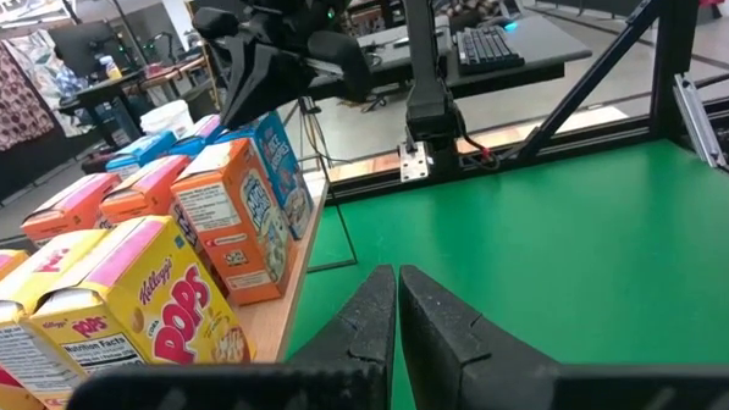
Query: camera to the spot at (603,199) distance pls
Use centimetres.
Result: 56.9
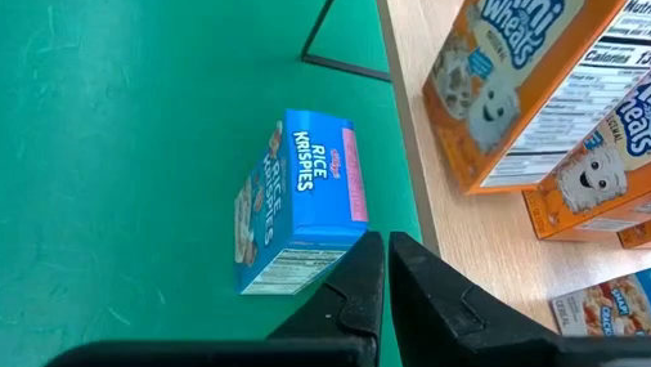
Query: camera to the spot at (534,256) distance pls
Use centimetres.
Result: 21.1
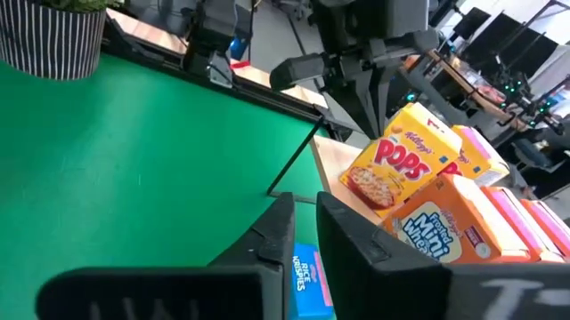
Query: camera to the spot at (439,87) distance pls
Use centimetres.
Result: 347.5
